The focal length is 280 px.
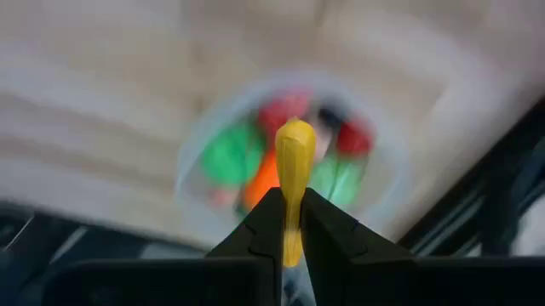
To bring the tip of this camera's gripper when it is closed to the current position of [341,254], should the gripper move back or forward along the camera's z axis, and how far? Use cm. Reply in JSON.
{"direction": "back", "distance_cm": 4.6}

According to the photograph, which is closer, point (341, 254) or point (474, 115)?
point (341, 254)

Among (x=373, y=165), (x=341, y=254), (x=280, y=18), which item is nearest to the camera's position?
(x=341, y=254)

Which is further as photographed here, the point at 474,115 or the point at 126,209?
the point at 126,209

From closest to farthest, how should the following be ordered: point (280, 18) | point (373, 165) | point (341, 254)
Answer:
point (341, 254), point (280, 18), point (373, 165)

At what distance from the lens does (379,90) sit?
22.3 cm

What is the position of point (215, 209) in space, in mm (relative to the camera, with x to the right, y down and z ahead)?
(-67, 66, 328)

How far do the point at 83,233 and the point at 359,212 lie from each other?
34.2 centimetres

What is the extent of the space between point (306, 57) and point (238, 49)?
51 millimetres

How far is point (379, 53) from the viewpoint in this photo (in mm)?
206

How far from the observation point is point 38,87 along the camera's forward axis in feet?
0.789

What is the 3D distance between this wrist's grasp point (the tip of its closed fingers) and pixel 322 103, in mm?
137

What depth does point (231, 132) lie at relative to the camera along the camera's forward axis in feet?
0.798

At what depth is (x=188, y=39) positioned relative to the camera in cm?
19.8

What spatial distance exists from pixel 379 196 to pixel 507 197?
13.1cm

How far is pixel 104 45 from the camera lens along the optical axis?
21.9cm

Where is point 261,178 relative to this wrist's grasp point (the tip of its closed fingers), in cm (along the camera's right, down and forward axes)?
(-2.2, 0.6, 16.1)

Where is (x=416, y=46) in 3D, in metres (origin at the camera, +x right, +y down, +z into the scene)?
(0.107, -0.080, 0.204)

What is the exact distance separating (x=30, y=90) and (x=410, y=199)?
0.378 meters

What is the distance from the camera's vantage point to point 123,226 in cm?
33.9

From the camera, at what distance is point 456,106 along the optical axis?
23.2 cm

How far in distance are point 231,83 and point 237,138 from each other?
0.051 metres

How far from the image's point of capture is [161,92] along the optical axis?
22.5cm

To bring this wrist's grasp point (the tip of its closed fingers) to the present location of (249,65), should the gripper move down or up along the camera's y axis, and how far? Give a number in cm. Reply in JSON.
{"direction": "up", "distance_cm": 8.5}

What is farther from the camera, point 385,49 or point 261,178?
point 261,178

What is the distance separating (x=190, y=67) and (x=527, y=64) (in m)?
0.260

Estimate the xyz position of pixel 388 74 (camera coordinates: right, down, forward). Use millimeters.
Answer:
(91, -62, 215)
